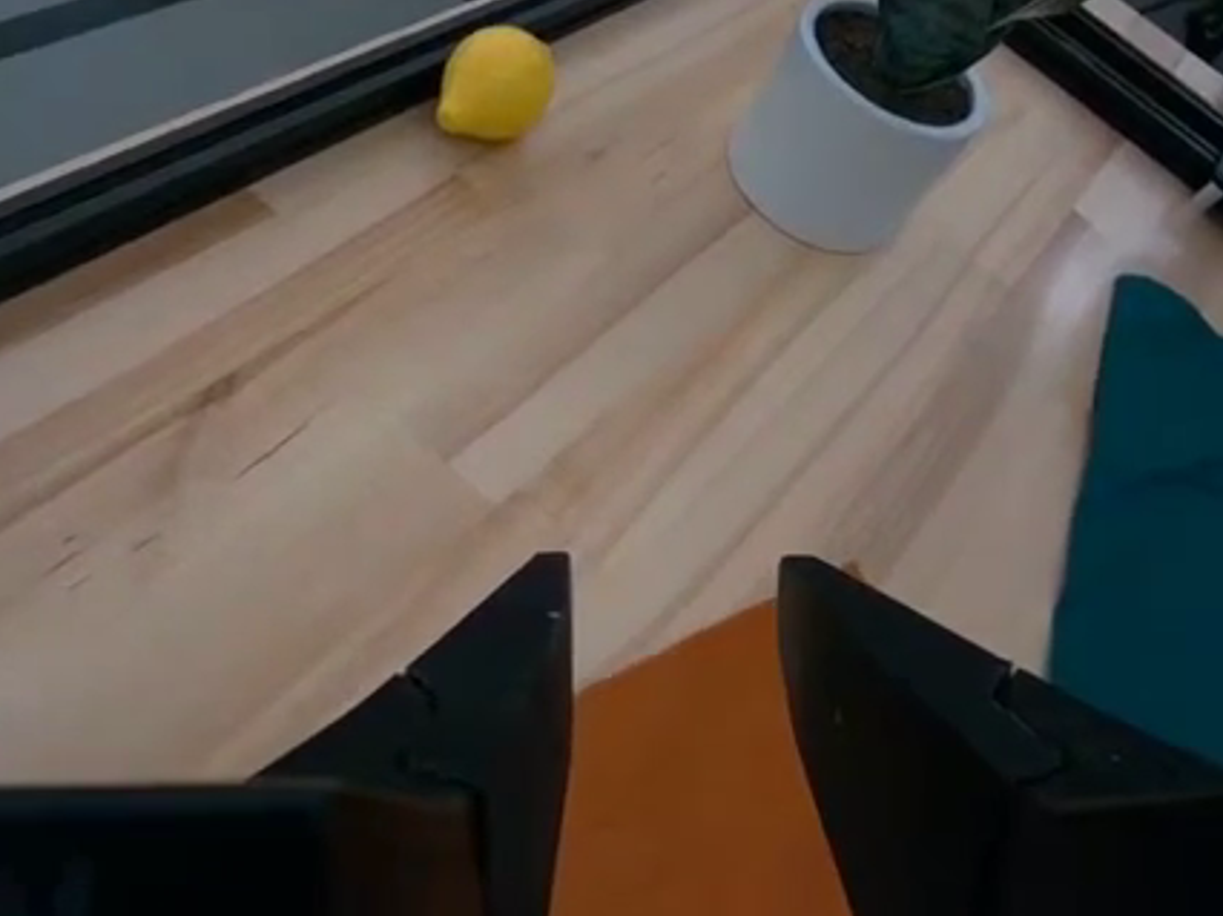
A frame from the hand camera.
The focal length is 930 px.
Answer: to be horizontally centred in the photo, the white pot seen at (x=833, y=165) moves left.
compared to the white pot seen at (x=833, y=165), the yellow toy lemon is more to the left in this shot.
